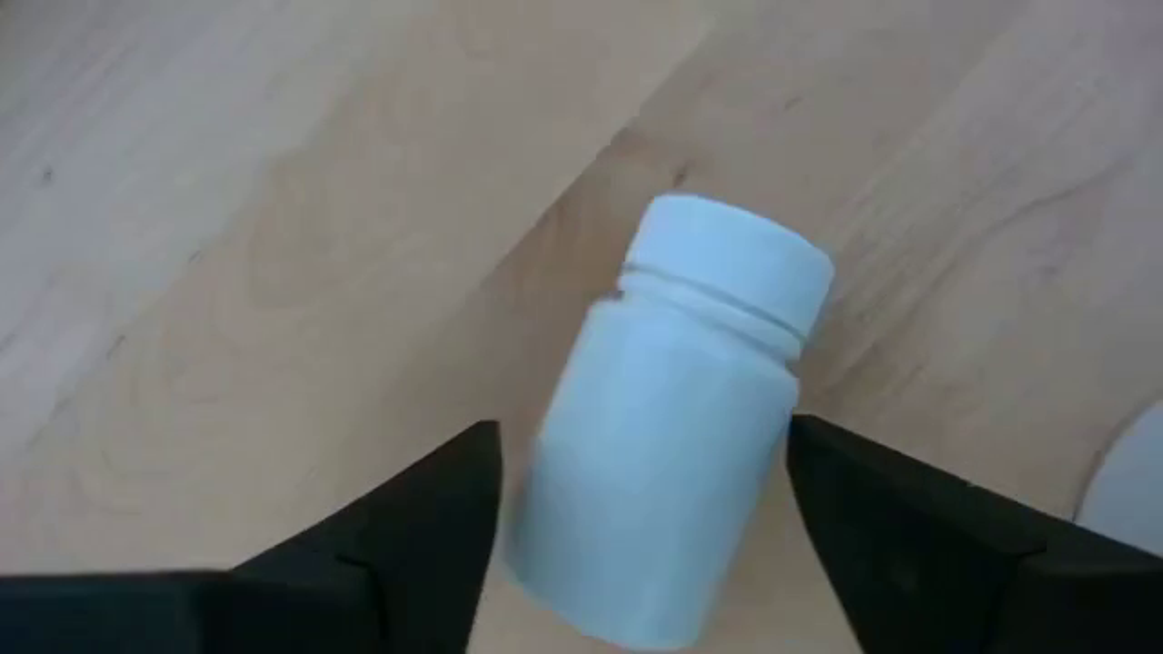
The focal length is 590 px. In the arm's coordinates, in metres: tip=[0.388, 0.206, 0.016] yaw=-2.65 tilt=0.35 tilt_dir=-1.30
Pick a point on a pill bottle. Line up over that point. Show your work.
Pill bottle: pixel (676, 427)
Spot straight below the gripper: (640, 435)
Gap right in the picture ≈ 0.002 m
Gap up in the picture ≈ 0.004 m
Picture right, in the arm's axes = (cos(yaw), sin(yaw)) = (cos(-2.65), sin(-2.65)) = (-0.882, -0.472)
Picture up, in the arm's axes = (-sin(yaw), cos(yaw)) = (0.472, -0.882)
Move = gap right · picture right + gap up · picture up = 0.002 · (-0.882, -0.472) + 0.004 · (0.472, -0.882) = (0.000, -0.004) m
New position = tip + move = (0.388, 0.206) + (0.000, -0.004) = (0.388, 0.202) m
Length of the move = √(0.000² + (-0.004)²) = 0.004 m
Lined up already (within 0.02 m)? 0.004 < 0.02, so yes
